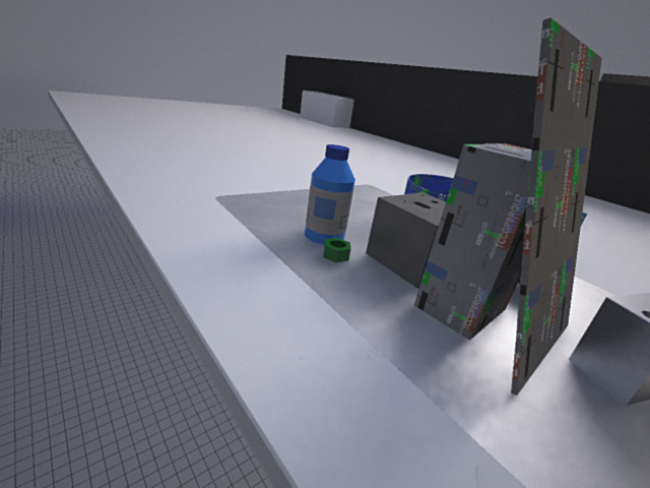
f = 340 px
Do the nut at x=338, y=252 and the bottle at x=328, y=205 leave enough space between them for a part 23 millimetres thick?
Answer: No.
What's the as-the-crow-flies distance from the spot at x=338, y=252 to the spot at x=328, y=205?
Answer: 64 millimetres.
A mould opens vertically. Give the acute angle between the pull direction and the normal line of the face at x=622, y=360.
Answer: 90°.
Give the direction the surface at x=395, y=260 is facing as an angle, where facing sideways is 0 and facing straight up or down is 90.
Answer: 0°.
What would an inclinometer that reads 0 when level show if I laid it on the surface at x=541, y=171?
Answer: 73°.
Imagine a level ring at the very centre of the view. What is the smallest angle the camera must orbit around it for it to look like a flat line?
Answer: 26°.
